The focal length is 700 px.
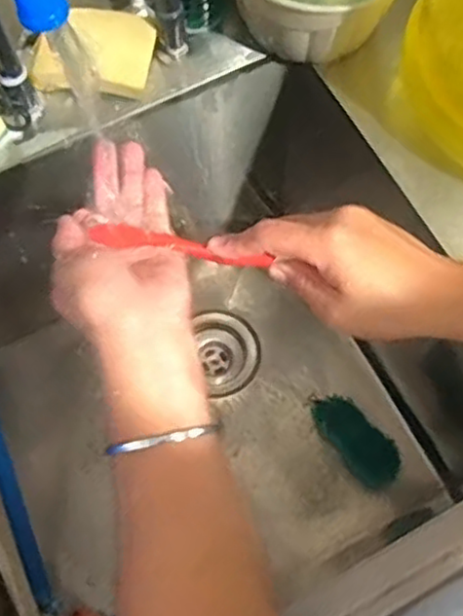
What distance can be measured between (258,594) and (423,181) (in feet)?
1.279

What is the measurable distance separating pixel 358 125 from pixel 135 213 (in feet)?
0.937

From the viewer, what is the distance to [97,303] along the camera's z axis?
0.379 m

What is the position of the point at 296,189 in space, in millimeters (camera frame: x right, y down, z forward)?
(83, -152, 888)

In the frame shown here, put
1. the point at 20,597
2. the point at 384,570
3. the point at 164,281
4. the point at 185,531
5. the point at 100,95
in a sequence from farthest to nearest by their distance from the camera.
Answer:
1. the point at 20,597
2. the point at 100,95
3. the point at 384,570
4. the point at 164,281
5. the point at 185,531

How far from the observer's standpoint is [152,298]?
0.387 m

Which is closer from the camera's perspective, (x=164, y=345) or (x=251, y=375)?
(x=164, y=345)

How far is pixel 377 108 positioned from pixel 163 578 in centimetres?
50.7

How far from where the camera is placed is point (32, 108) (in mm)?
643

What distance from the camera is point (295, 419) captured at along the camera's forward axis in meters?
0.904

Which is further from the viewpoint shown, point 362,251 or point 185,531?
point 362,251

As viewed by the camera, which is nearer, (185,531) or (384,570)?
(185,531)

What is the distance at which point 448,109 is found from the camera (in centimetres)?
56.6

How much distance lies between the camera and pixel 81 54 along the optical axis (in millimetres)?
634

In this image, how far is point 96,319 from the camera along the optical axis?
380 millimetres

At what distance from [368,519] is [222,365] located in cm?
27.6

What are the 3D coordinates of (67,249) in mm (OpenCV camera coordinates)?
(-98, -35, 419)

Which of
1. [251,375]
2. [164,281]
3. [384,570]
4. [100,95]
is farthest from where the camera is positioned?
[251,375]

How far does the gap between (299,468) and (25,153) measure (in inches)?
19.89

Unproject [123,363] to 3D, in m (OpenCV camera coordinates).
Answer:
(-0.057, 0.029, 0.375)

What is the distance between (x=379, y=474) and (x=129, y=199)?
1.830ft

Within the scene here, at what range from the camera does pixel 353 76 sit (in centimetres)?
67.7

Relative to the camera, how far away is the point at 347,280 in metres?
0.404
